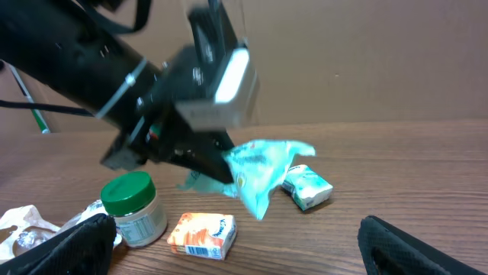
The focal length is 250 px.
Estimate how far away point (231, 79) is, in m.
0.131
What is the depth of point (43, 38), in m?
0.138
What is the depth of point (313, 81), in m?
0.573
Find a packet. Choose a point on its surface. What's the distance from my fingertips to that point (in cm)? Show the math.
Where the fingertips would meet: at (241, 227), depth ≈ 9.5 cm
Packet: at (202, 237), depth ≈ 30.6 cm
Ahead = object depth − fingertip depth = 30.6 − 9.5 = 21.1 cm
Right of the fingertips ≈ -4.9 cm
Down from the fingertips ≈ 9.0 cm
Total distance = √(ahead² + right² + down²) = √(21.1² + (-4.9)² + 9.0²) = 23.5 cm
